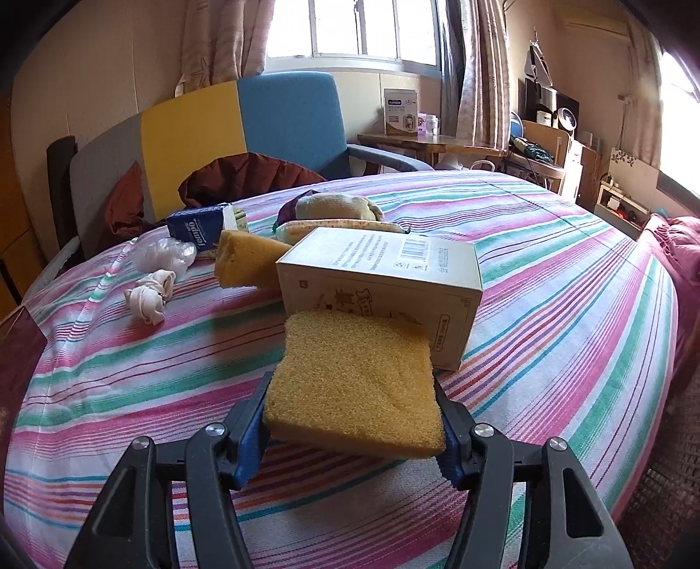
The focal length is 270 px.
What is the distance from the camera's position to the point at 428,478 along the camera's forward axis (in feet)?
0.291

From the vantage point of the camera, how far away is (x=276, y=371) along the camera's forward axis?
95 millimetres

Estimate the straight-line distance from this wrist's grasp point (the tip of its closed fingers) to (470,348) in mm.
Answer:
71

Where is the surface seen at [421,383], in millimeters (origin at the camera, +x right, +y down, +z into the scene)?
(27, 28, 93)

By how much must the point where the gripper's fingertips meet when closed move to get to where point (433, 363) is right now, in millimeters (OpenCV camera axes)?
(43, -7, 1)

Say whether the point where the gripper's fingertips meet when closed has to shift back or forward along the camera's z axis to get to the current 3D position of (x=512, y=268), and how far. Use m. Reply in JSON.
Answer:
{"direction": "forward", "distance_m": 0.081}

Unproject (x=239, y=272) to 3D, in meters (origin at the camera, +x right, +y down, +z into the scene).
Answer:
(-0.064, -0.020, 0.149)

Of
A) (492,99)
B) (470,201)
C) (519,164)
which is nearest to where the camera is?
(470,201)

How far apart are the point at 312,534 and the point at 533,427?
0.109m

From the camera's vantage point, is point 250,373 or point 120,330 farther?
point 120,330

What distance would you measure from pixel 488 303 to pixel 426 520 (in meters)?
0.146

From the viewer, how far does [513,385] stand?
0.387 ft

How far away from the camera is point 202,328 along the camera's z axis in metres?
0.166

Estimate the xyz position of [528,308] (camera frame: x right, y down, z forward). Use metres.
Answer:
(0.131, 0.002, 0.164)

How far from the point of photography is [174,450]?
62 millimetres

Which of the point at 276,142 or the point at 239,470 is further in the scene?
the point at 276,142

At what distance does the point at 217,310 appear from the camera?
18.0 cm

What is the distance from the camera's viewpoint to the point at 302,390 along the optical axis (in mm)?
89

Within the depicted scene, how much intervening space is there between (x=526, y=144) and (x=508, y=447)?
74.68 inches

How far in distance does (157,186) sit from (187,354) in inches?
35.40

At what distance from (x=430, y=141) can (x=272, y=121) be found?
58.4 cm

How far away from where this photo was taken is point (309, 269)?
12.2 cm

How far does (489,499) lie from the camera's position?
0.149 ft

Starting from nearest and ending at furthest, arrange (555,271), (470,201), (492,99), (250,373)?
1. (250,373)
2. (555,271)
3. (470,201)
4. (492,99)

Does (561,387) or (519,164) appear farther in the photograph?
(519,164)

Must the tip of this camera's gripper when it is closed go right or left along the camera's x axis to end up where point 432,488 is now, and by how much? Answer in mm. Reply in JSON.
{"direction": "right", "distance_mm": 32}

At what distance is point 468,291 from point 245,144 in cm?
94.6
